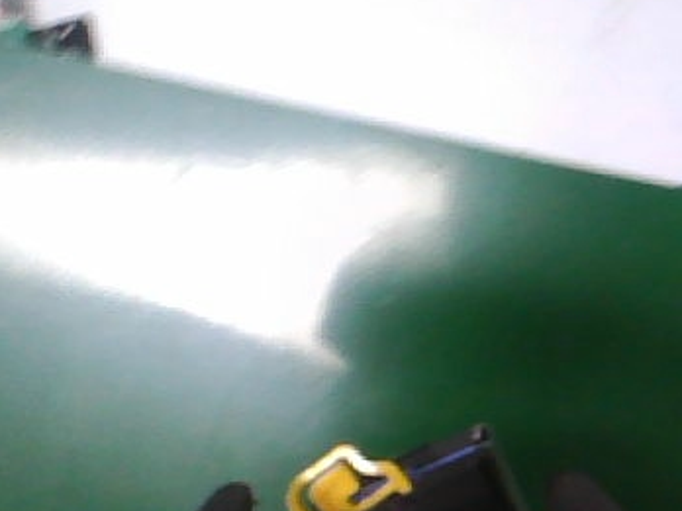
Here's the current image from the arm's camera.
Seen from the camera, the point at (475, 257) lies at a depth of 0.210 m.
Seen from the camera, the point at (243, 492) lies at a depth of 0.112 m.
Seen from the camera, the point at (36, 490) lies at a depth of 0.215 m.
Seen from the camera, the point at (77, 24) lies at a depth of 0.292 m.
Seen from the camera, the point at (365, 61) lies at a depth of 0.288 m.
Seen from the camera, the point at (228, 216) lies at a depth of 0.215 m.
